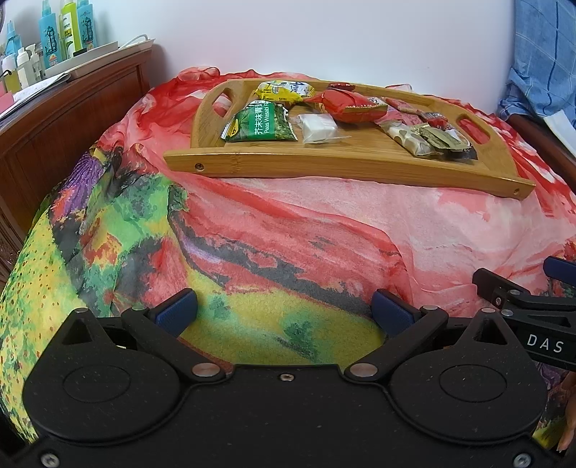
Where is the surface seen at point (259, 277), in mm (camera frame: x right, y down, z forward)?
(-16, 30, 161)

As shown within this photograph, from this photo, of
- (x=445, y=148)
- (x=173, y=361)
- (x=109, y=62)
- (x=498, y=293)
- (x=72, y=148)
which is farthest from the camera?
(x=109, y=62)

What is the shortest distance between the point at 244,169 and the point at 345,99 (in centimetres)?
14.0

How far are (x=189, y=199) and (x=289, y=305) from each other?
11.6 cm

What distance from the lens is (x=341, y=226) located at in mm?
177

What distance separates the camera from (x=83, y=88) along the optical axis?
296mm

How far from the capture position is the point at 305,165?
21.0 cm

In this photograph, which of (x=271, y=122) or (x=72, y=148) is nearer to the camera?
(x=271, y=122)

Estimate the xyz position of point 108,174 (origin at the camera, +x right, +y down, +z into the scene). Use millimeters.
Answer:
(-175, -52, 221)

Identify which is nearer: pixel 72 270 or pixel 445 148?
pixel 72 270

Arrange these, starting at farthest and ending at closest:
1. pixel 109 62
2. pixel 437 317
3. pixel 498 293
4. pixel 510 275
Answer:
pixel 109 62 > pixel 510 275 > pixel 498 293 > pixel 437 317

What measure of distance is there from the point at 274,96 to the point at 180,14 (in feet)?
1.449

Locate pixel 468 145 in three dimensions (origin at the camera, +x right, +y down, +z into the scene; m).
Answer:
(0.206, -0.092, 0.242)

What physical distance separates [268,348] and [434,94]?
742 millimetres

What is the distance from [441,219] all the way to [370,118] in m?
0.140

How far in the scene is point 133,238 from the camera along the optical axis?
0.593 ft

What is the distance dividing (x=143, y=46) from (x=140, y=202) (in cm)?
50.9

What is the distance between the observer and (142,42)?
43.6 cm

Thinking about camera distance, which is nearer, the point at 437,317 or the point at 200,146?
the point at 437,317

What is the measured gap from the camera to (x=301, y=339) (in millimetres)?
135

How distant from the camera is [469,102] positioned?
0.574 m

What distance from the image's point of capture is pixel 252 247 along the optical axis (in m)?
0.175

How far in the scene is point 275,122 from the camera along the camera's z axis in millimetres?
249
